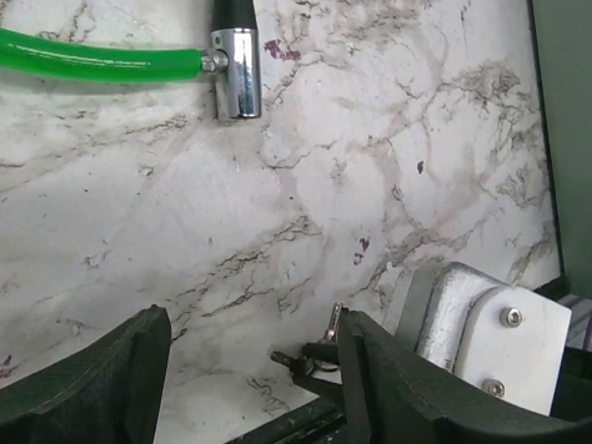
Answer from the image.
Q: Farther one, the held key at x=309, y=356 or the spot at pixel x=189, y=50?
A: The held key at x=309, y=356.
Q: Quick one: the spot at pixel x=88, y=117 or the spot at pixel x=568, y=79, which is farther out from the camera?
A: The spot at pixel x=568, y=79.
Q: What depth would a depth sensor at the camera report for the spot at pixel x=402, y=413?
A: 8.0 centimetres.
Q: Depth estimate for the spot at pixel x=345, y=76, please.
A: 30.3 centimetres.
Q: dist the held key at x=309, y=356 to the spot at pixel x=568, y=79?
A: 35.9 centimetres.
